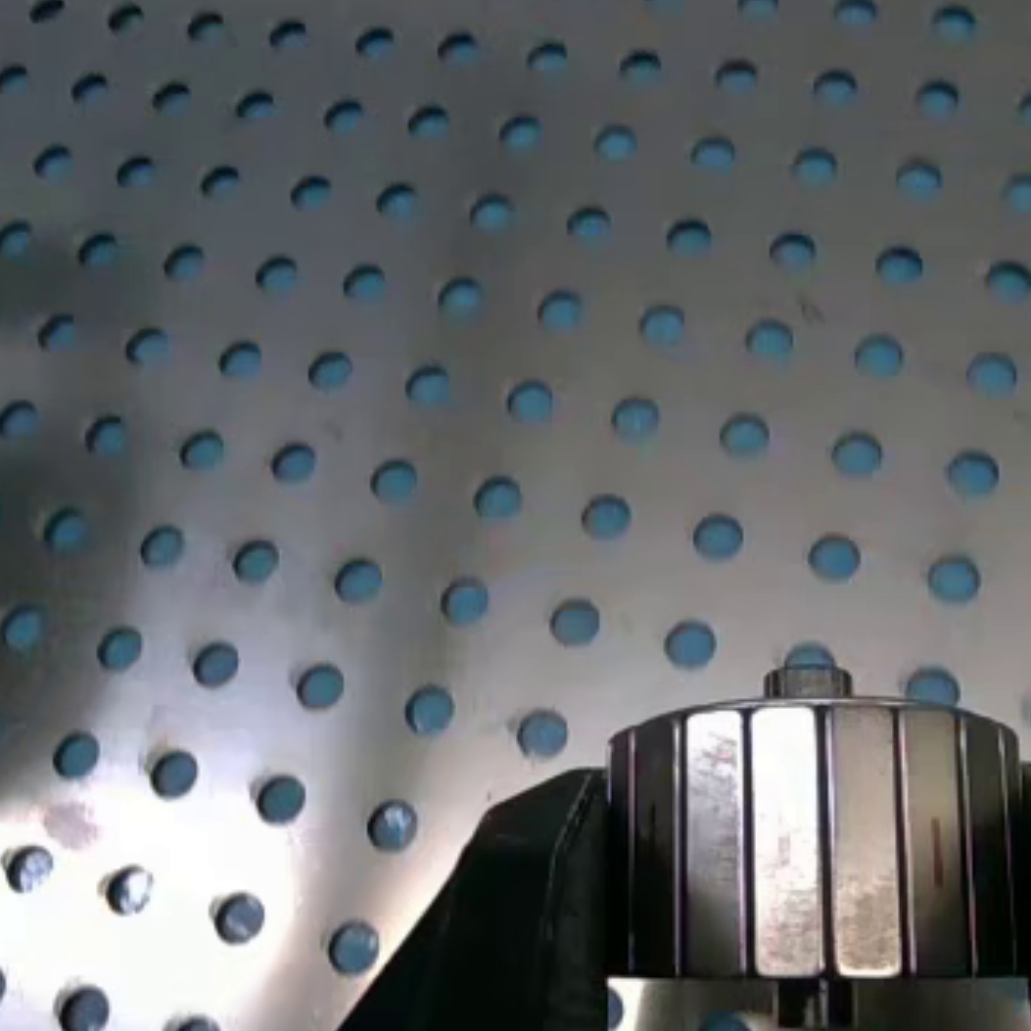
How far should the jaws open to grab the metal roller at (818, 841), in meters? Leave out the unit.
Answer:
0.032
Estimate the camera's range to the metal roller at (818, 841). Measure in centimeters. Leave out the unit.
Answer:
8.9
